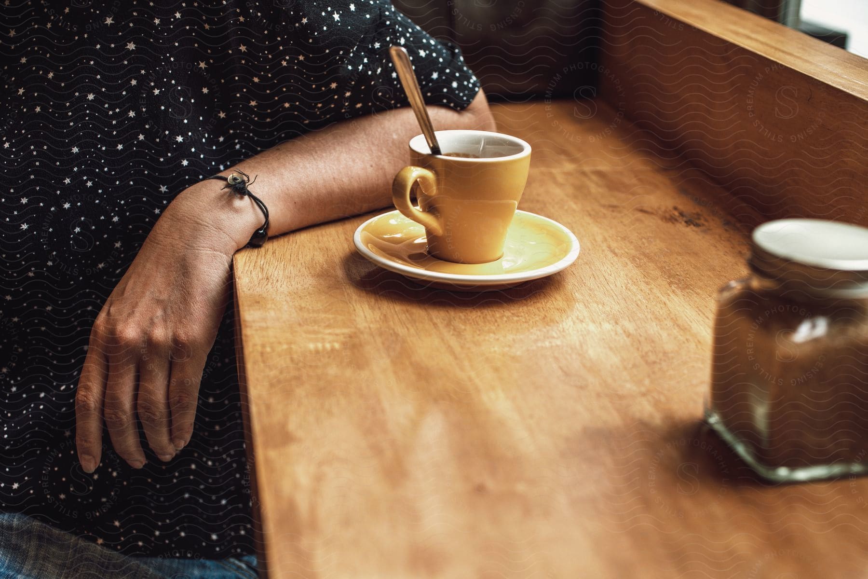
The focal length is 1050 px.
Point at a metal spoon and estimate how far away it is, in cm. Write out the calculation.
Pixel: (414, 95)
Opposite edges: (395, 46), (438, 154)
Size in pixels = √((438 - 395)² + (154 - 46)²) = 116 px
True size ≈ 6.9 cm
Distance = focal length · true size / size in pixels = 1050 · 6.9 / 116 = 62.5 cm
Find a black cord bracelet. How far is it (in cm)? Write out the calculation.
Pixel: (243, 190)
Opposite edges: (233, 172), (264, 241)
Size in pixels = √((264 - 233)² + (241 - 172)²) = 76 px
True size ≈ 5.1 cm
Distance = focal length · true size / size in pixels = 1050 · 5.1 / 76 = 70.5 cm
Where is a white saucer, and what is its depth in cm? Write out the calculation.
Pixel: (510, 270)
Opposite edges: (356, 247), (578, 255)
Size in pixels = √((578 - 356)² + (255 - 247)²) = 222 px
True size ≈ 14.0 cm
Distance = focal length · true size / size in pixels = 1050 · 14.0 / 222 = 66.2 cm
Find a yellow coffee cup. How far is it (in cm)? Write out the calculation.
Pixel: (464, 193)
Opposite edges: (435, 255), (490, 132)
Size in pixels = √((490 - 435)² + (255 - 132)²) = 135 px
True size ≈ 8.1 cm
Distance = focal length · true size / size in pixels = 1050 · 8.1 / 135 = 63.0 cm
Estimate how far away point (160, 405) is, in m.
0.669
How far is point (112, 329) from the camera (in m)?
0.668
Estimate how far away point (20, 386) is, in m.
0.757
